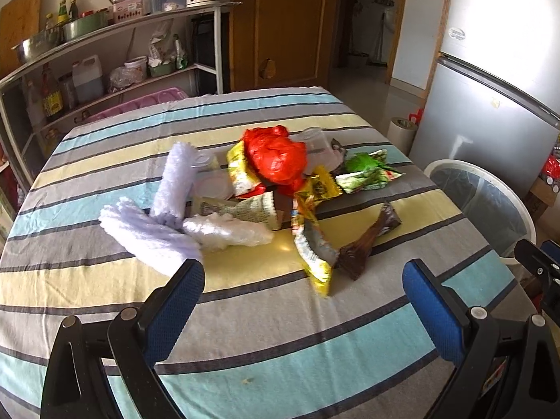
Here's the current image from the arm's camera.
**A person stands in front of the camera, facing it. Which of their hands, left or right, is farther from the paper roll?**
right

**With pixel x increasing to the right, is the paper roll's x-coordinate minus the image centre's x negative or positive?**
positive

